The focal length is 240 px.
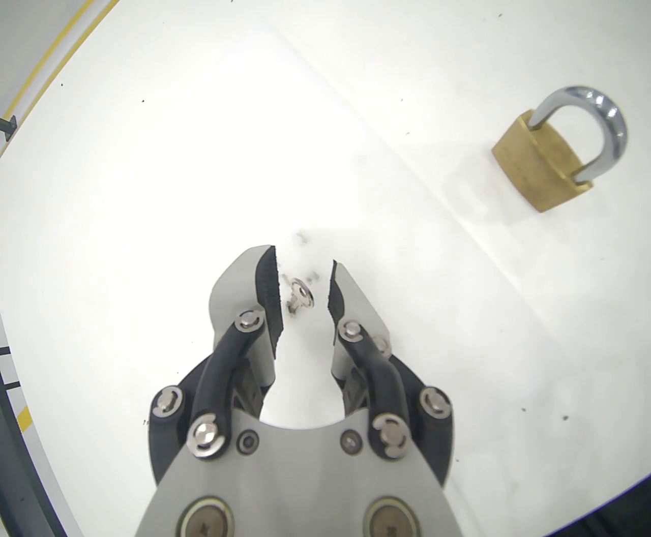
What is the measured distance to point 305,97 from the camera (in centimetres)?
16.6

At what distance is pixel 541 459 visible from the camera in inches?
4.59

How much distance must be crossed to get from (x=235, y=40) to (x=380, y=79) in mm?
129

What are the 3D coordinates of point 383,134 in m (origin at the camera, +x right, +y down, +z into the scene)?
(0.047, -0.086, 0.149)

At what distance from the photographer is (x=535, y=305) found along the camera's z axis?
0.122m

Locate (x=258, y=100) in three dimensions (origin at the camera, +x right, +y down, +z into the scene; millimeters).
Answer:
(-37, -127, 176)

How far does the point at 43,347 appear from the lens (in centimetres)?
22.8

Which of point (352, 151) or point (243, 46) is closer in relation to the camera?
point (352, 151)

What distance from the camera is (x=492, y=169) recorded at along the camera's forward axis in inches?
5.19

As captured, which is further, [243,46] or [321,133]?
[243,46]

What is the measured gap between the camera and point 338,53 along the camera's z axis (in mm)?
162

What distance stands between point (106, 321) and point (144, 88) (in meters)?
0.215

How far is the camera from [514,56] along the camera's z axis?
13.2 cm

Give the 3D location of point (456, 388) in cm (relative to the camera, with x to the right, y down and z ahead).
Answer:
(8.1, 6.4, 12.9)

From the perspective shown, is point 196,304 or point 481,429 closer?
point 481,429

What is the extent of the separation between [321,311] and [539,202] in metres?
0.131

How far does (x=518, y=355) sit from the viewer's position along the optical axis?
0.403 feet

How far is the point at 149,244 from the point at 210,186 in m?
0.071

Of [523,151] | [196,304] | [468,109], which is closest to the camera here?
[523,151]

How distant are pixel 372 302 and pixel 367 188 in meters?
0.070

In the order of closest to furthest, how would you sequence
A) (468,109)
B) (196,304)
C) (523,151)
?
(523,151) < (468,109) < (196,304)

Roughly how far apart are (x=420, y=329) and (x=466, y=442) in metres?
0.066

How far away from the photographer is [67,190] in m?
0.233
